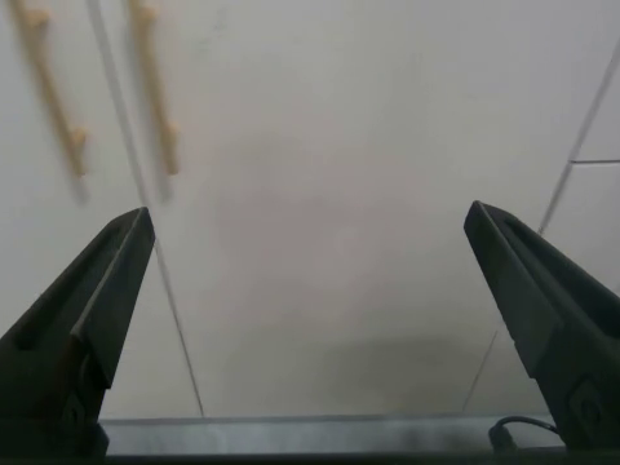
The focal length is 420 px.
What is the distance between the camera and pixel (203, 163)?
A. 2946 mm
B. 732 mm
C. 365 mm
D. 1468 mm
C
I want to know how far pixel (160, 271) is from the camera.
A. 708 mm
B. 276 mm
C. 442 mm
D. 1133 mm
C
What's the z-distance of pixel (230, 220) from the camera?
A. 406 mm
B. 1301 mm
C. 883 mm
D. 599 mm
A
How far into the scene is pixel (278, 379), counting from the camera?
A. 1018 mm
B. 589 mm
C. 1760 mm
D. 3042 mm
B
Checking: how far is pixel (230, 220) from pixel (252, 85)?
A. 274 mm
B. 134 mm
B
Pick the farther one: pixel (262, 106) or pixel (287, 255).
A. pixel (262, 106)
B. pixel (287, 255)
B
